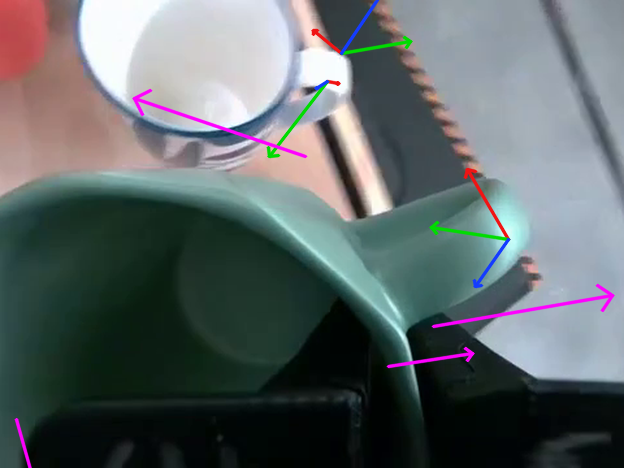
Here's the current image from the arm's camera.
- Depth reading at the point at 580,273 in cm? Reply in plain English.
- From the lens, the point at 580,273 is about 129.8 cm away.
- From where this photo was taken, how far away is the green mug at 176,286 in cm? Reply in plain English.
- The z-distance from the camera to the green mug at 176,286 is 13.3 cm.
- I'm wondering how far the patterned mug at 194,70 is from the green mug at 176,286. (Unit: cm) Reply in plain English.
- The green mug at 176,286 and the patterned mug at 194,70 sit about 8.6 cm from each other.
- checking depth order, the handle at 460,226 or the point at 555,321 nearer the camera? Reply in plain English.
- In the depth comparison of the handle at 460,226 and the point at 555,321, the closer one is the handle at 460,226.
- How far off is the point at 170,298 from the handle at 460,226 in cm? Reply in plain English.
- The segment joining the handle at 460,226 and the point at 170,298 has a length of 8.9 cm.
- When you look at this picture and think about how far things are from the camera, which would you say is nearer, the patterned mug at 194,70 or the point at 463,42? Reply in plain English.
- Of the patterned mug at 194,70 and the point at 463,42, the lower depth value goes to the patterned mug at 194,70.
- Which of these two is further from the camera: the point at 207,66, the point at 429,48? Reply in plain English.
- Of the point at 207,66 and the point at 429,48, the one with the larger depth is the point at 429,48.
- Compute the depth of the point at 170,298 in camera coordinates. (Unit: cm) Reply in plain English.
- The picture puts the point at 170,298 at a depth of 13.3 cm.
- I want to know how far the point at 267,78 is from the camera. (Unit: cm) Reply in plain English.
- The point at 267,78 sits 17.1 cm from the camera.
